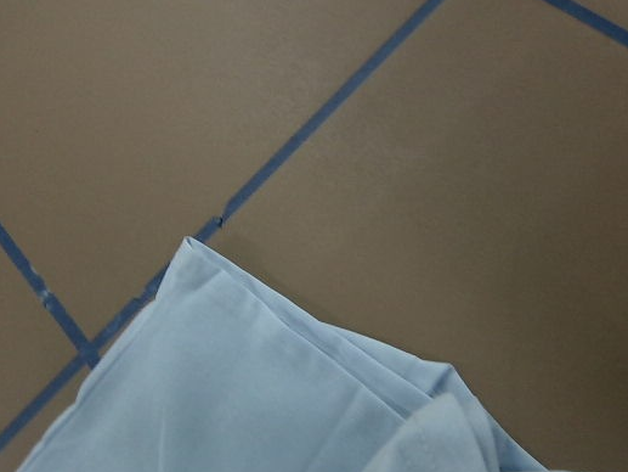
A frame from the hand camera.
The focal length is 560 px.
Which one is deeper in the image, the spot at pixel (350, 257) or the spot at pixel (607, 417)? The spot at pixel (350, 257) is further.
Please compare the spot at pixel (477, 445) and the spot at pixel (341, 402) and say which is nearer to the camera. Looks like the spot at pixel (477, 445).
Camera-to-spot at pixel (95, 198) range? Maybe 17.0 inches.
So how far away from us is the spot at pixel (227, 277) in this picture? Around 14.8 inches.
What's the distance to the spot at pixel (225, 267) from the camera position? Approximately 14.9 inches.
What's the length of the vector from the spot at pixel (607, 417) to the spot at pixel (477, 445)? About 5.0 inches, straight-line.
